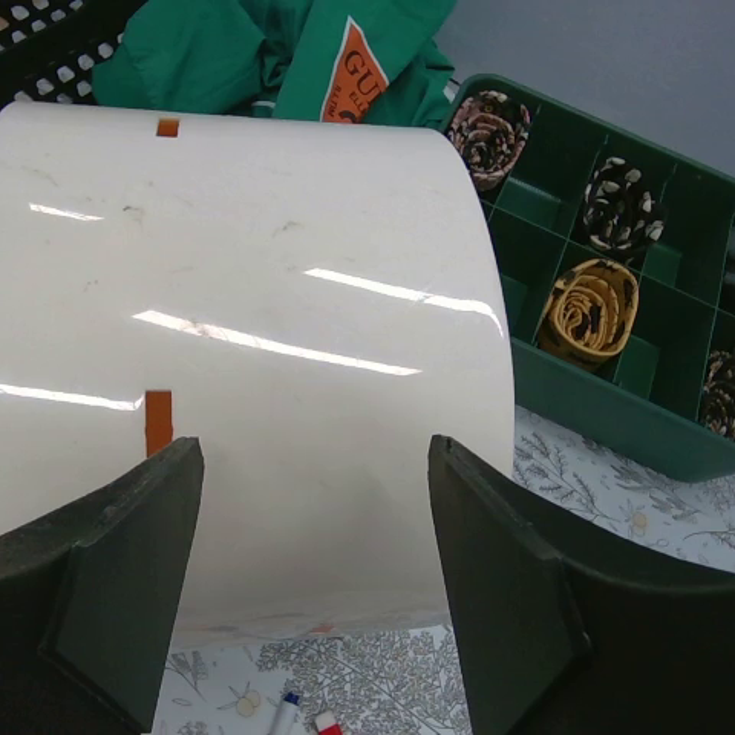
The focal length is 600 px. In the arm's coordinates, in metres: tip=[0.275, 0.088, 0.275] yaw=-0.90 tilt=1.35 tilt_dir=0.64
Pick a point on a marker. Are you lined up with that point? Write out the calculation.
Marker: pixel (290, 700)
Spot straight below the gripper: (302, 483)
Offset right in the picture ≈ 0.017 m
Offset up in the picture ≈ -0.062 m
Picture right, in the arm's axes = (cos(yaw), sin(yaw)) = (cos(-0.90), sin(-0.90)) = (0.622, -0.783)
Picture up, in the arm's axes = (-sin(yaw), cos(yaw)) = (0.783, 0.622)
Move = offset right × picture right + offset up × picture up = 0.017 × (0.622, -0.783) + (-0.062) × (0.783, 0.622) = (-0.038, -0.052) m
New position = tip + move = (0.275, 0.088) + (-0.038, -0.052) = (0.237, 0.036) m
Length of the move = √((-0.038)² + (-0.052)²) = 0.064 m
Lined up (within 0.02 m)? 0.064 ≥ 0.02, so no
